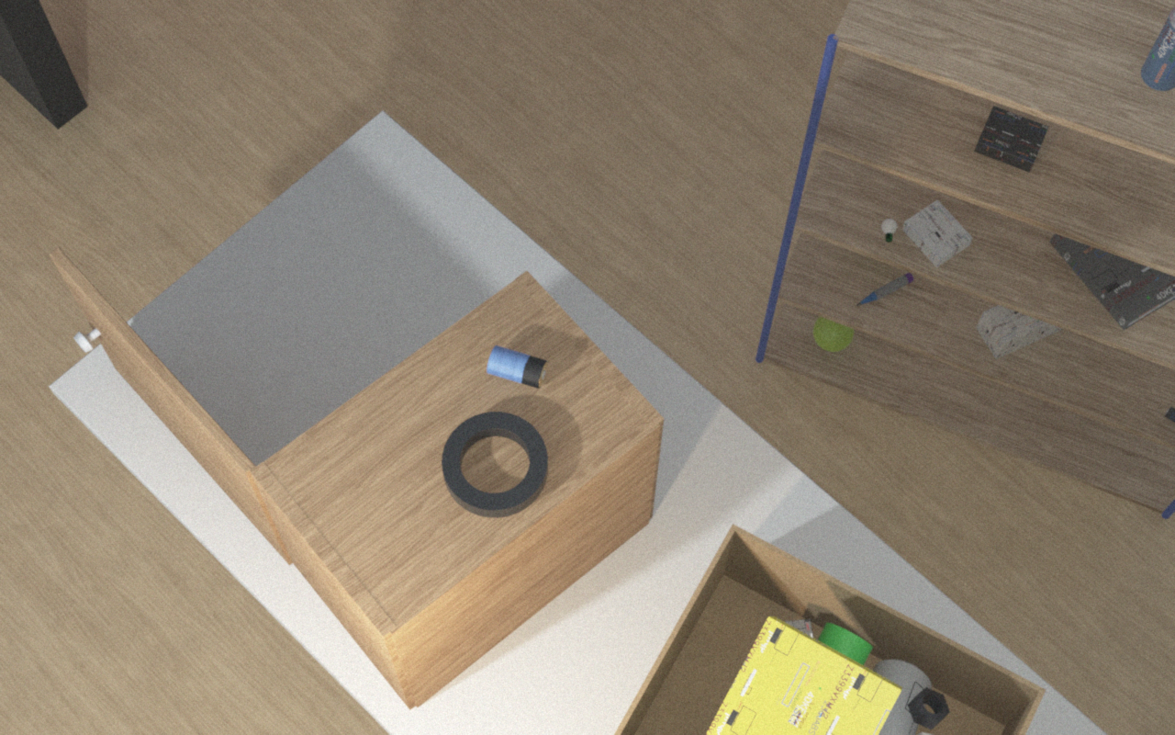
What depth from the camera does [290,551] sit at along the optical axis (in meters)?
2.09

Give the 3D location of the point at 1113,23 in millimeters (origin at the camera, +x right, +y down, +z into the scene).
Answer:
(732, -479, 2385)

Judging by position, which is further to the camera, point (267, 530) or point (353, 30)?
point (353, 30)

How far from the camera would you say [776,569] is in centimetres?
204.9

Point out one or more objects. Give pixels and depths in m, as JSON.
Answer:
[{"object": "nut", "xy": [934, 702], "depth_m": 1.978}]

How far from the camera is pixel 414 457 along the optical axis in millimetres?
1887

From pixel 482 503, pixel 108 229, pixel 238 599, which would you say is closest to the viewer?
pixel 482 503

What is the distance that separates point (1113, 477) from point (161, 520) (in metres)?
1.78

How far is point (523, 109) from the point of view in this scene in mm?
3554

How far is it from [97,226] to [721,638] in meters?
1.84

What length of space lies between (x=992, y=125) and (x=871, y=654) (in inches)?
35.23

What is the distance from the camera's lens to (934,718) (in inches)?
76.80

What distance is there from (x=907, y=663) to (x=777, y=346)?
1358 millimetres

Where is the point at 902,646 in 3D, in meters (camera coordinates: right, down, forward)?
(0.376, 0.332, 2.042)

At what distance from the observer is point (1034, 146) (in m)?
2.57

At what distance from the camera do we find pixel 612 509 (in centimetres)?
202.8

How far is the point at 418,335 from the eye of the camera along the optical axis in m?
2.31

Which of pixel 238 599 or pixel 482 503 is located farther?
pixel 238 599
